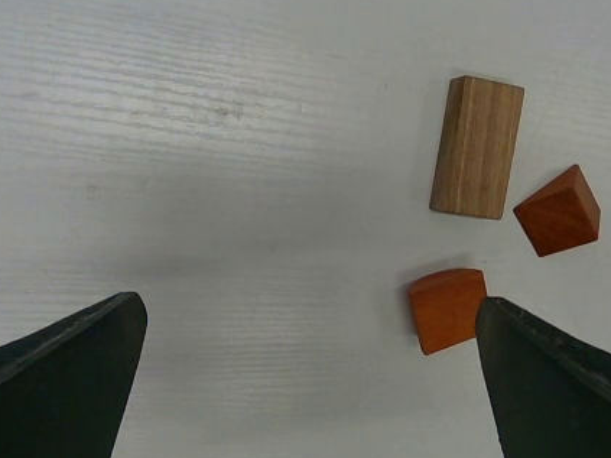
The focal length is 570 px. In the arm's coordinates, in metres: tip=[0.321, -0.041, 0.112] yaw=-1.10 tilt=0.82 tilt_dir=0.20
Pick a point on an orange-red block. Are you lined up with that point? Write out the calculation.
Orange-red block: pixel (447, 309)
Going straight down, the gripper lands at: (257, 260)
Error right in the picture ≈ 0.081 m
Error up in the picture ≈ -0.022 m
Picture right, in the arm's axes = (cos(yaw), sin(yaw)) = (cos(-1.10), sin(-1.10)) = (0.454, -0.891)
Picture up, in the arm's axes = (-sin(yaw), cos(yaw)) = (0.891, 0.454)
Move = error right × picture right + error up × picture up = 0.081 × (0.454, -0.891) + (-0.022) × (0.891, 0.454) = (0.017, -0.082) m
Goal = tip + move = (0.321, -0.041) + (0.017, -0.082) = (0.338, -0.123) m
Distance to move = √(0.017² + (-0.082)²) = 0.084 m
Lined up (within 0.02 m)? 0.084 ≥ 0.02, so no
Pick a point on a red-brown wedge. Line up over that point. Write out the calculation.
Red-brown wedge: pixel (558, 208)
Going straight down, the gripper lands at: (257, 260)
Error right in the picture ≈ 0.137 m
Error up in the picture ≈ 0.021 m
Picture right, in the arm's axes = (cos(yaw), sin(yaw)) = (cos(-1.10), sin(-1.10)) = (0.454, -0.891)
Picture up, in the arm's axes = (-sin(yaw), cos(yaw)) = (0.891, 0.454)
Move = error right × picture right + error up × picture up = 0.137 × (0.454, -0.891) + 0.021 × (0.891, 0.454) = (0.081, -0.113) m
Goal = tip + move = (0.321, -0.041) + (0.081, -0.113) = (0.402, -0.154) m
Distance to move = √(0.081² + (-0.113)²) = 0.139 m
Lined up before the move (within 0.02 m)? 0.139 ≥ 0.02, so no
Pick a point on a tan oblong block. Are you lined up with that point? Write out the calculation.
Tan oblong block: pixel (477, 146)
Going straight down, the gripper lands at: (257, 260)
Error right in the picture ≈ 0.093 m
Error up in the picture ≈ 0.049 m
Picture right, in the arm's axes = (cos(yaw), sin(yaw)) = (cos(-1.10), sin(-1.10)) = (0.454, -0.891)
Picture up, in the arm's axes = (-sin(yaw), cos(yaw)) = (0.891, 0.454)
Move = error right × picture right + error up × picture up = 0.093 × (0.454, -0.891) + 0.049 × (0.891, 0.454) = (0.086, -0.061) m
Goal = tip + move = (0.321, -0.041) + (0.086, -0.061) = (0.407, -0.102) m
Distance to move = √(0.086² + (-0.061)²) = 0.105 m
Lined up (within 0.02 m)? 0.105 ≥ 0.02, so no
